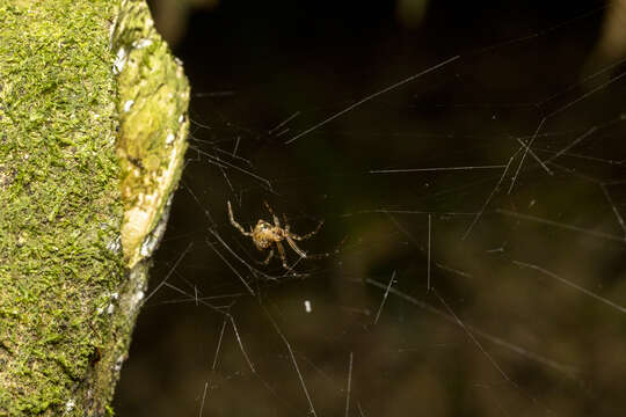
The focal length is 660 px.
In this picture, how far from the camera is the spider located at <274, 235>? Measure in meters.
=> about 0.122 meters
